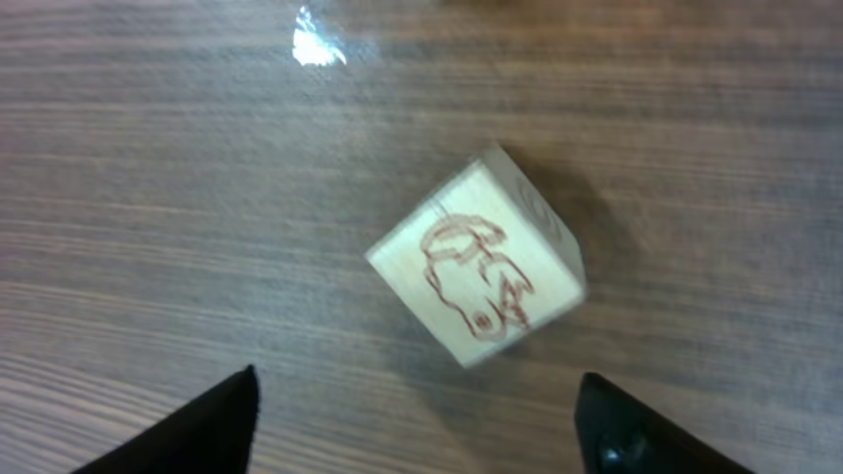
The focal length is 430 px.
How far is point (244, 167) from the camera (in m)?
0.120
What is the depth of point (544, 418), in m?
0.121
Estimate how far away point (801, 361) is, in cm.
9.8
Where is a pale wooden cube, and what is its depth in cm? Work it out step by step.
Location: (478, 261)
Edge pixels: (429, 197), (536, 326)
Size in pixels = sqrt((536 - 429)**2 + (326 - 197)**2) = 168 px
True size ~ 3.1 cm
Distance from the camera = focal length * true size / size in pixels = 430 * 3.1 / 168 = 7.9 cm
